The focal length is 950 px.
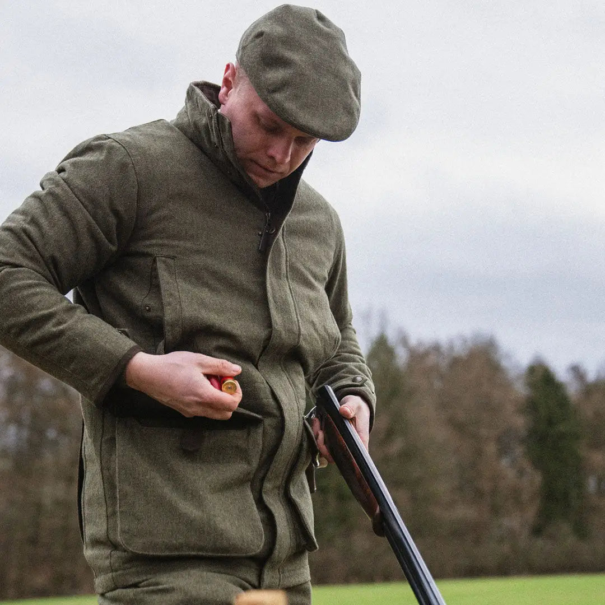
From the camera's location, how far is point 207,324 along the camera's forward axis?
2.61 m

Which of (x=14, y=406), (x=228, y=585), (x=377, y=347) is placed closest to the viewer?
(x=228, y=585)

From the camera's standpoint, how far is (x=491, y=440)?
140 ft

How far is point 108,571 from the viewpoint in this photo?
2535 millimetres

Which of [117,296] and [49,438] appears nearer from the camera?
[117,296]

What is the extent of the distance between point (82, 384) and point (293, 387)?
2.14ft

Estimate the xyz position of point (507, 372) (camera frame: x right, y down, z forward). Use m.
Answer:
(9.77, 3.33, 45.41)

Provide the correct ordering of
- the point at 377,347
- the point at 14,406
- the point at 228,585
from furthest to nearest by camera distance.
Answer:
the point at 377,347 → the point at 14,406 → the point at 228,585

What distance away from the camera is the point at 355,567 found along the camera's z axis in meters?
36.3

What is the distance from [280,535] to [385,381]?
3546 cm

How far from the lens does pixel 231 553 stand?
99.8 inches

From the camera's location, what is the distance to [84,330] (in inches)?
96.3

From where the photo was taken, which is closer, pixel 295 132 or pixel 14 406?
pixel 295 132

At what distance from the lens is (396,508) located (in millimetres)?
2658

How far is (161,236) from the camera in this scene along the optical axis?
8.74ft

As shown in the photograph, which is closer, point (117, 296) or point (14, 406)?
point (117, 296)

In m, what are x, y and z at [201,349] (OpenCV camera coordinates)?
(-0.28, 0.13, 2.61)

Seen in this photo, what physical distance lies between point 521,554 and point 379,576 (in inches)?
291

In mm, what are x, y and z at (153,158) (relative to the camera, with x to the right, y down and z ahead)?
(-422, -409, 2701)

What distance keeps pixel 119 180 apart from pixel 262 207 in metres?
0.45

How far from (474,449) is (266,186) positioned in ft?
135

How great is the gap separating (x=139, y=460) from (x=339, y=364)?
41.8 inches

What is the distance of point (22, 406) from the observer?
2828 cm
